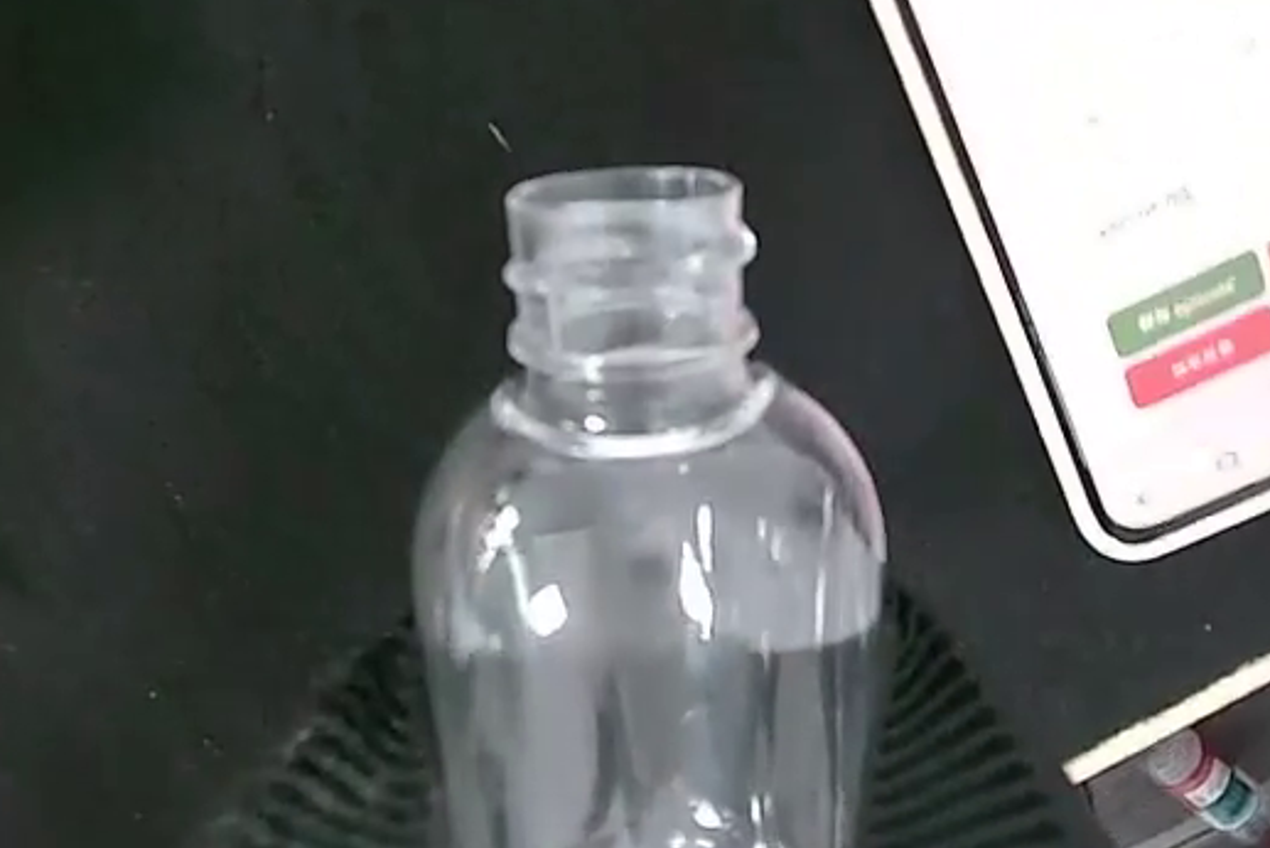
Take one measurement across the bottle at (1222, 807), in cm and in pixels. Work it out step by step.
True span ≈ 7.6 cm
Opposite edges: (1209, 824), (1248, 777)
Apparent span = √((1248 − 1209)² + (824 − 777)²) = 61 px
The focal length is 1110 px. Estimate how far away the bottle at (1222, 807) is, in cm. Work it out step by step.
Depth = focal length × true span ÷ apparent span = 1110 × 7.6 ÷ 61 = 138.3 cm
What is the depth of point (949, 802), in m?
0.096
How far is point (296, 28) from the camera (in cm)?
15.4
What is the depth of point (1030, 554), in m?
0.190
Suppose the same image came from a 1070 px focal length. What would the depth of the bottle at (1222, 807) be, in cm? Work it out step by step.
Depth = focal length × true span ÷ apparent span = 1070 × 7.6 ÷ 61 = 133.3 cm
